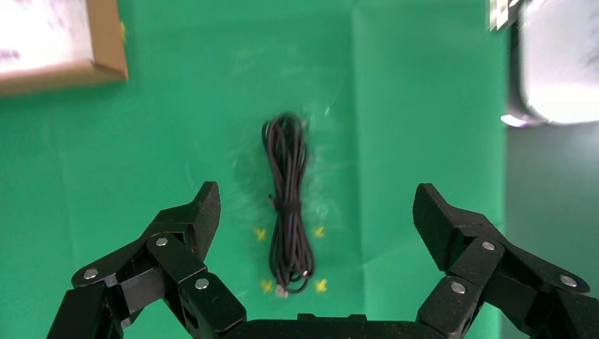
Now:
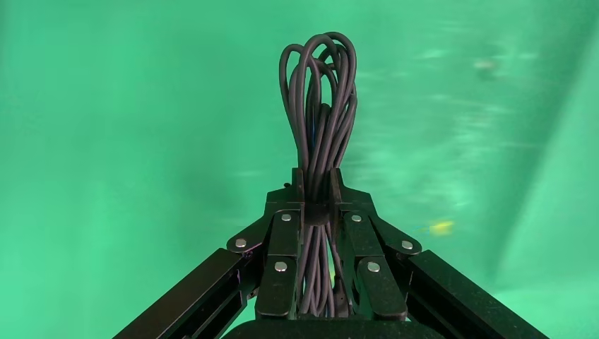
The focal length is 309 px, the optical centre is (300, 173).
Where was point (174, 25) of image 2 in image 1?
[89, 172]
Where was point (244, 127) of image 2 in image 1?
hidden
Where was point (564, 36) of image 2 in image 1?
[331, 115]
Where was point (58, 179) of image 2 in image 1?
[28, 307]
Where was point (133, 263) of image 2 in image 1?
out of view
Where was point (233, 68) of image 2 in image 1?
[138, 189]
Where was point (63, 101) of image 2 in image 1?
[19, 247]
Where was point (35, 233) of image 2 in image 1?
out of view
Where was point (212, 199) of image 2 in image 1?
hidden
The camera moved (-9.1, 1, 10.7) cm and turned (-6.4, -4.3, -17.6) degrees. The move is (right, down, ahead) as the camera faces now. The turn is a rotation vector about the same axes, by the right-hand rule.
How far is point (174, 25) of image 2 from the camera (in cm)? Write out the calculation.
Same point in image 1: (89, 172)
Lens distortion: small
With the camera's turn undone = (89, 172) rotated by (6.4, 4.3, 17.6) degrees = (133, 80)
Shift in y = 80 - 25 = 55 px
Pixels from centre = 80 - 173 = -93 px
Depth = (focal length * move down - pixels from centre * move ahead) / shift = (309 * 1 - (-93) * 10.7) / 55 = (309 - (-995.1)) / 55 = 1304.1 / 55 = 23.7 cm
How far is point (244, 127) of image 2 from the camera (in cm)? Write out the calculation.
Same point in image 1: hidden, so can't triangulate
Estimated depth ≈ 24.2 cm
